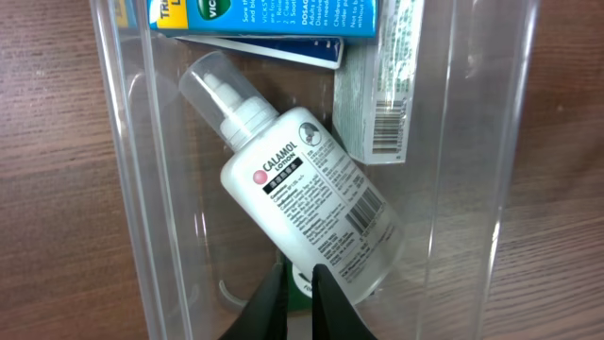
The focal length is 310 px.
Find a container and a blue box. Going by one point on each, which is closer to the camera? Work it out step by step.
Container: pixel (200, 244), depth: about 19.8 cm
Blue box: pixel (341, 18), depth: about 11.0 cm
Comparison: 11.0 < 19.8
Answer: blue box
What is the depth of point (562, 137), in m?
0.245
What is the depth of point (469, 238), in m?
0.249
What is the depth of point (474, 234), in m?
0.249
